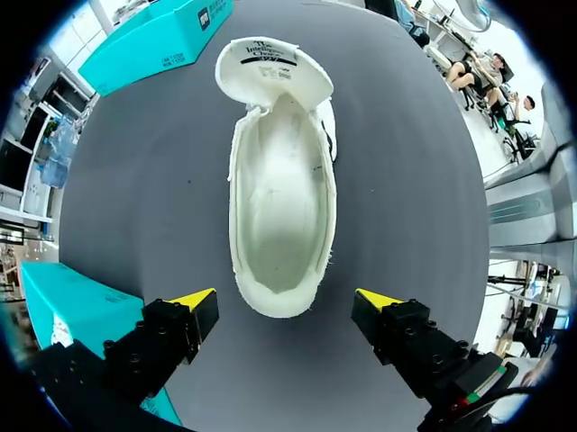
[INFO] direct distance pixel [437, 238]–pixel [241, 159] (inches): 12
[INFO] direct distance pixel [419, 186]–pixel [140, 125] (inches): 18
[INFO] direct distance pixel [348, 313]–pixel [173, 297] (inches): 9
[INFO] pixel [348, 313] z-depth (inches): 8
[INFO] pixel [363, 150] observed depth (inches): 9
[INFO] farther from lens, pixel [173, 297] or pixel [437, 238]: pixel [437, 238]
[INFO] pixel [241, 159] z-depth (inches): 5
